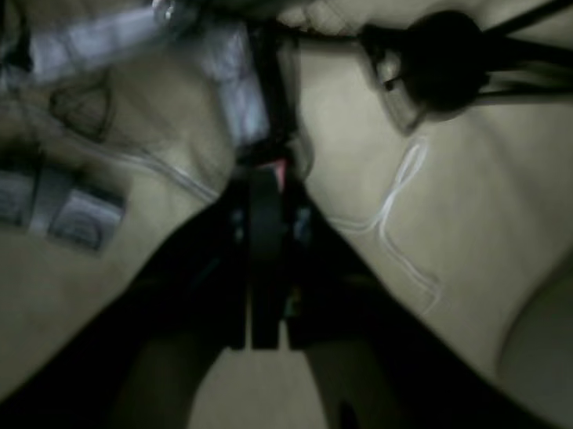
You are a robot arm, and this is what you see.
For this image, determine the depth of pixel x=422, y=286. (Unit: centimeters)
Approximately 31.6 centimeters.
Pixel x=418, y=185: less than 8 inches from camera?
No.
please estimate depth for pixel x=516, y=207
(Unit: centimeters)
Approximately 32.2 centimeters.
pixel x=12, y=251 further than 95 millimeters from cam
Yes.
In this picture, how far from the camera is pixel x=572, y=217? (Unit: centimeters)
Approximately 34.2 centimeters.
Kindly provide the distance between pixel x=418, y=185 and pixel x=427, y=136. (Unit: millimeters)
Approximately 33 millimeters.
